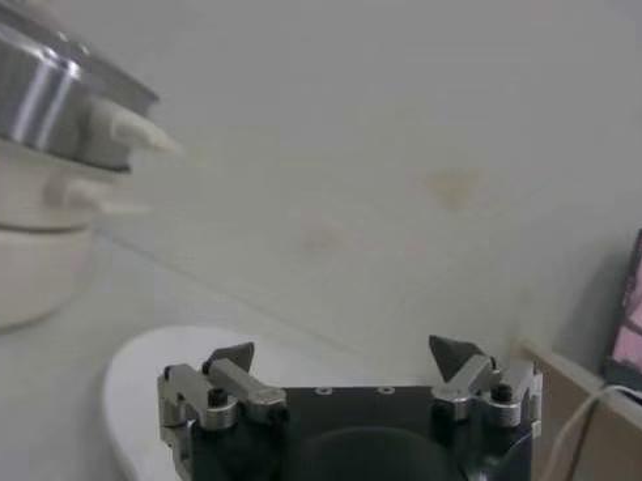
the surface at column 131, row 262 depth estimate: 24.7 in
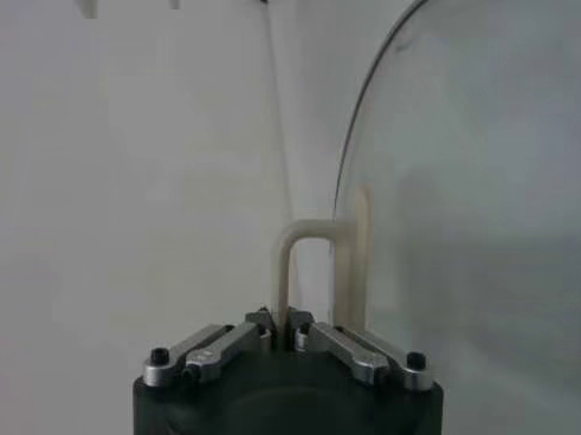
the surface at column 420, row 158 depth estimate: 8.9 in
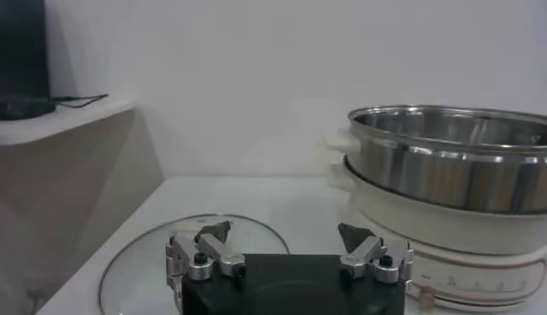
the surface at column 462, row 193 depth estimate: 12.2 in
